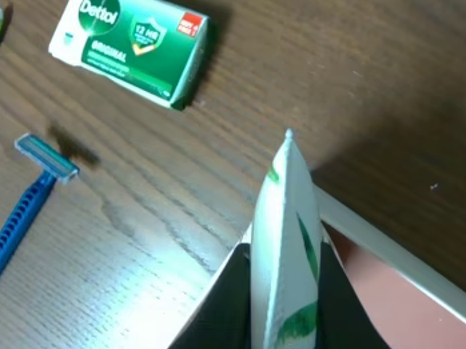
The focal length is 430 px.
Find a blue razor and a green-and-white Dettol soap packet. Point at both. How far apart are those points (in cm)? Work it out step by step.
Blue razor: pixel (60, 170), depth ≈ 25.9 cm
Green-and-white Dettol soap packet: pixel (131, 36), depth ≈ 24.5 cm
Offset in the image plane ≈ 9.1 cm
Depth offset = 25.9 - 24.5 = 1.4 cm
Distance = sqrt(offset in the image plane^2 + depth offset^2) = sqrt(9.1^2 + 1.4^2) = 9.2 cm
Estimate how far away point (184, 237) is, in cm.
25.9
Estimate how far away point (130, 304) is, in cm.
26.1
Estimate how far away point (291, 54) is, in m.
0.26
